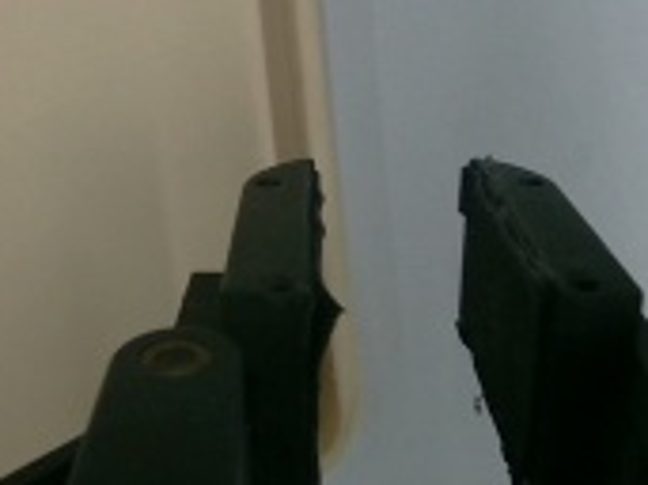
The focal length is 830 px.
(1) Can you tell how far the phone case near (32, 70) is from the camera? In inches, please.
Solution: roughly 5.1 in
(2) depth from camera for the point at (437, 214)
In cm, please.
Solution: roughly 15.5 cm
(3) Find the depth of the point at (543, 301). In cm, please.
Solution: roughly 7.3 cm
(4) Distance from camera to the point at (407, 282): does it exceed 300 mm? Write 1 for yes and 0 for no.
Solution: 0
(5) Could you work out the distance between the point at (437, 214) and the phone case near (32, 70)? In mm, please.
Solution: roughly 76 mm
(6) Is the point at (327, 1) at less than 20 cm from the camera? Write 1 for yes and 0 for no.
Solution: 1
